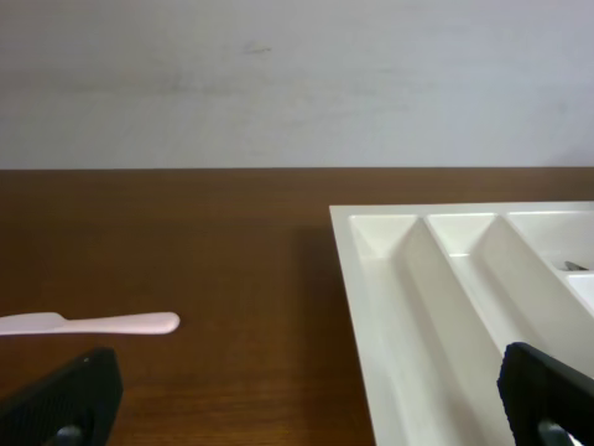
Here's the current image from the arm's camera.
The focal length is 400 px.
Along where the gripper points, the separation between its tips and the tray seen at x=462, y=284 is 19.3 cm.
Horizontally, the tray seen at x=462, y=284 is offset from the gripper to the right.
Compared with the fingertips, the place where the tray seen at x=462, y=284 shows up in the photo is higher.
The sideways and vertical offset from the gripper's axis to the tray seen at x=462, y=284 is 11.8 cm to the right and 11.0 cm down.
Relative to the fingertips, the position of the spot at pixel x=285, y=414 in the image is lower.
